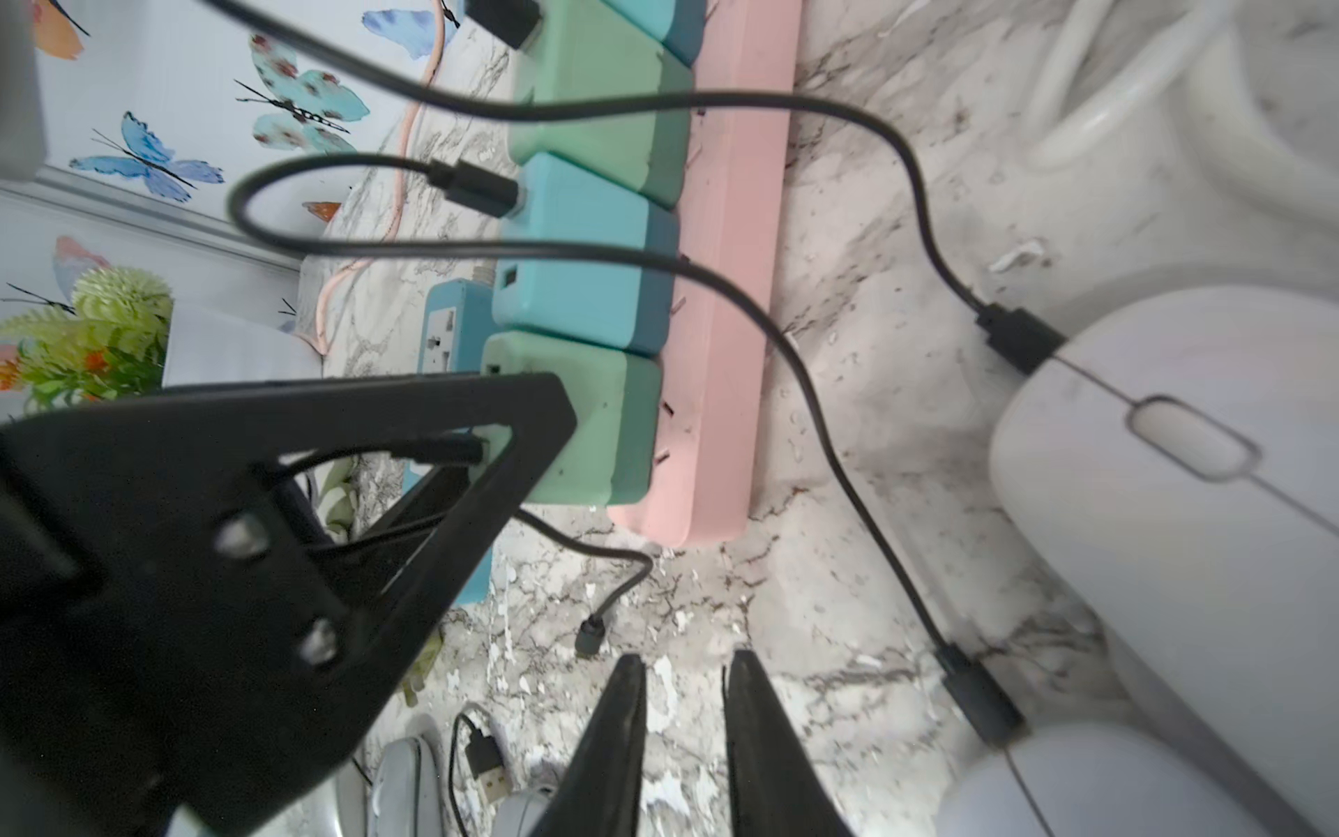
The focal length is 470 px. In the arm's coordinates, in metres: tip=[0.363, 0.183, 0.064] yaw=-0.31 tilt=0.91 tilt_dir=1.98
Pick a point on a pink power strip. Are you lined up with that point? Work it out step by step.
Pink power strip: pixel (694, 507)
Where the gripper would land if it went straight down: (797, 630)
Gap right in the image ≈ -0.013 m
Gap up in the image ≈ 0.033 m
Image right, in the arm's axes = (cos(yaw), sin(yaw)) = (cos(-0.31), sin(-0.31)) = (0.952, -0.305)
Image up, in the arm's axes = (-sin(yaw), cos(yaw)) = (0.305, 0.952)
Move = gap right × image right + gap up × image up = -0.013 × (0.952, -0.305) + 0.033 × (0.305, 0.952) = (-0.002, 0.035) m
Goal = tip + move = (0.363, 0.183) + (-0.002, 0.035) = (0.361, 0.218) m
Length of the move = √((-0.002)² + 0.035²) = 0.035 m
Lined up (within 0.02 m)? 0.035 ≥ 0.02, so no
